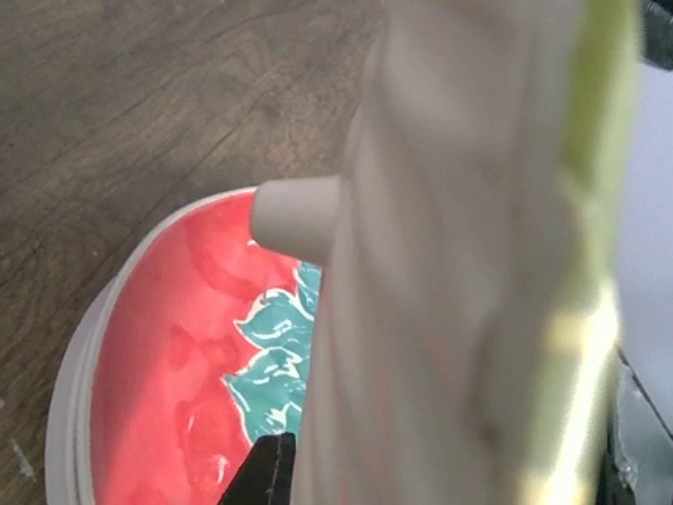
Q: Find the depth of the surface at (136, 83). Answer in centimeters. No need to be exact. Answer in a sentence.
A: From where the picture was taken, the surface at (136, 83) is about 28 centimeters away.
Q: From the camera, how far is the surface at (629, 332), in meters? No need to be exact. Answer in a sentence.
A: The surface at (629, 332) is at a depth of 0.77 meters.
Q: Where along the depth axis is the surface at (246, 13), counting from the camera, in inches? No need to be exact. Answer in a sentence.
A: The surface at (246, 13) appears at a camera distance of 15 inches.
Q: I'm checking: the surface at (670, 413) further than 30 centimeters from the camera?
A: Yes.
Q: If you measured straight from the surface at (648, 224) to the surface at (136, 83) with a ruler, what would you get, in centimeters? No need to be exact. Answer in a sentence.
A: The surface at (648, 224) and the surface at (136, 83) are 58 centimeters apart.
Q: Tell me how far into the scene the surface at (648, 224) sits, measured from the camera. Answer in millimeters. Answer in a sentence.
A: In camera coordinates, the surface at (648, 224) has a depth of 674 millimeters.
